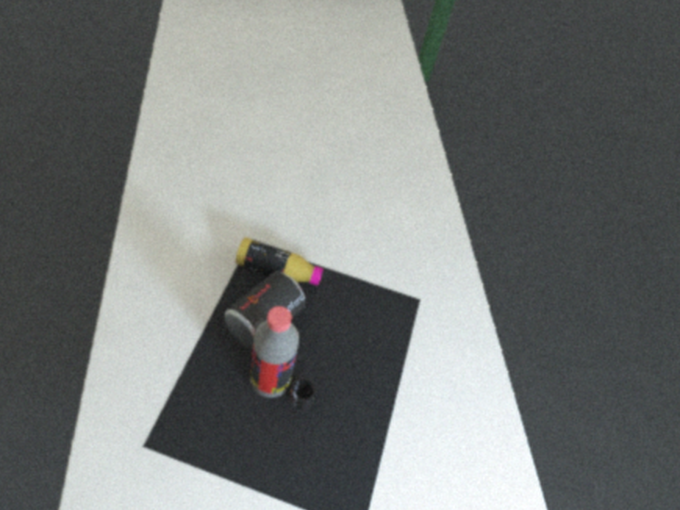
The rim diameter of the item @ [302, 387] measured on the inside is 3 cm.
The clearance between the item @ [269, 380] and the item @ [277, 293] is 1 cm.
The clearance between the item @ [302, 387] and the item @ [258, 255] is 17 cm.
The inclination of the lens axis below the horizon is 52 deg.
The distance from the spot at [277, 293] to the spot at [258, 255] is 10 cm.
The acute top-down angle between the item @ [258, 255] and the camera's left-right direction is 16 deg.
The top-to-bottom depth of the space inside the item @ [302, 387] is 3 cm.
